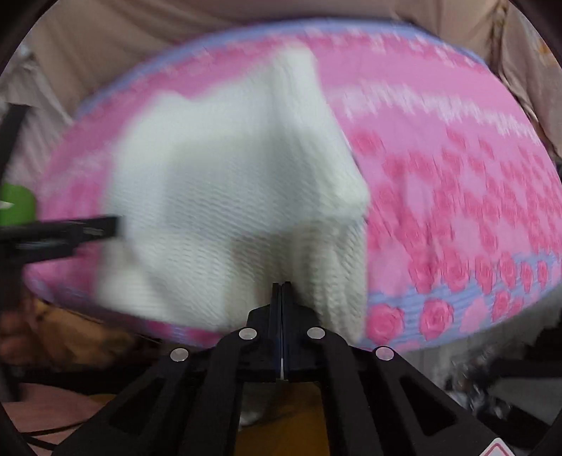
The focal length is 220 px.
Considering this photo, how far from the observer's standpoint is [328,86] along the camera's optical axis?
0.840ft

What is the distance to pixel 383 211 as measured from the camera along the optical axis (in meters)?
0.174

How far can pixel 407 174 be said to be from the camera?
0.606ft

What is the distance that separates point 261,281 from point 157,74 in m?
0.605

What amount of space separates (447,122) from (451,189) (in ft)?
0.407

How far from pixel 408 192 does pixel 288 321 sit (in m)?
0.164

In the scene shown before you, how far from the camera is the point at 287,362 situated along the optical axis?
65mm

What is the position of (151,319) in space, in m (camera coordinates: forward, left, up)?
(0.159, 0.116, -0.080)

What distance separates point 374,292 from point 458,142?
22.6 cm

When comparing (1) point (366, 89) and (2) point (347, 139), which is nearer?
(2) point (347, 139)

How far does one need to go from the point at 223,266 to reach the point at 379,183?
151mm

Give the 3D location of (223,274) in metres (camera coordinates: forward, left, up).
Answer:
(0.144, 0.039, -0.031)

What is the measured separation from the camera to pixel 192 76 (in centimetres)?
34.1

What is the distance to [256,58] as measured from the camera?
1.078ft

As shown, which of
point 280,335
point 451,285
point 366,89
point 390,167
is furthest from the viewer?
point 366,89

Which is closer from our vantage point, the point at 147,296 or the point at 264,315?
the point at 264,315

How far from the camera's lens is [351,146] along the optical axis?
8.14 inches

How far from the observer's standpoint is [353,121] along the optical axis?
0.222m

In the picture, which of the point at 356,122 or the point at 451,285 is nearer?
the point at 451,285

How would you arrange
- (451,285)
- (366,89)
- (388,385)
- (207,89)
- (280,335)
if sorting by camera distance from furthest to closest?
1. (207,89)
2. (366,89)
3. (451,285)
4. (280,335)
5. (388,385)

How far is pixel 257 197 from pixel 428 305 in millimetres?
155

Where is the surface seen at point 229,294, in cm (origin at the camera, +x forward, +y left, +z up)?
(14.1, 3.5, -4.5)

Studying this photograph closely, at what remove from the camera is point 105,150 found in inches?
11.60
